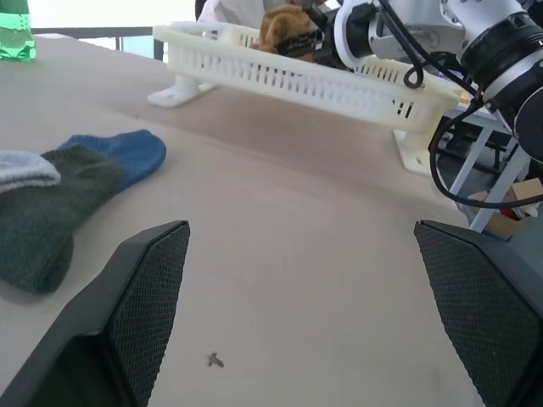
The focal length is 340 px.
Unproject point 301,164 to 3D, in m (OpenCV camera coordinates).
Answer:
(0.032, -0.046, 0.369)

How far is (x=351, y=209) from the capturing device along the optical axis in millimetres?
301

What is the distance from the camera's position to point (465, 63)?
0.29 metres

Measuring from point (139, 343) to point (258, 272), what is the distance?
145 millimetres

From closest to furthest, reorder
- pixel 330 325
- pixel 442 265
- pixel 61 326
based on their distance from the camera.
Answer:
pixel 61 326, pixel 442 265, pixel 330 325

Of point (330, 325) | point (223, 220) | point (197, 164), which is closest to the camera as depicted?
point (330, 325)

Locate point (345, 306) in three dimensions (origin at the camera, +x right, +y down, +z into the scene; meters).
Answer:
(0.043, 0.060, 0.199)

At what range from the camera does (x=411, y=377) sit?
16.4cm

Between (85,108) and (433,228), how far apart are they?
415mm

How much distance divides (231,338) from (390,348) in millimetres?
85

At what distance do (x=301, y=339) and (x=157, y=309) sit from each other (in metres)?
0.12

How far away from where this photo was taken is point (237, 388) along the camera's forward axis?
5.76 inches

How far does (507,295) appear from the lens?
63mm

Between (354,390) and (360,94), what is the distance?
282 millimetres

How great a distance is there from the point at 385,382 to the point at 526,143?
220 millimetres

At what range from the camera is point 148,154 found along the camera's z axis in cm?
30.4

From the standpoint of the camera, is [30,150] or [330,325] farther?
[30,150]

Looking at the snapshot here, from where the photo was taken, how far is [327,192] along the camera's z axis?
1.056ft

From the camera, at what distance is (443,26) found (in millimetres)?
286

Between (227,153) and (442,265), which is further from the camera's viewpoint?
(227,153)

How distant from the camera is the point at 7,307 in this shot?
157 mm

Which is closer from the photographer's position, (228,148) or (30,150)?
(30,150)

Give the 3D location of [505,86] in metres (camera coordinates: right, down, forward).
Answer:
(0.188, -0.096, 0.267)
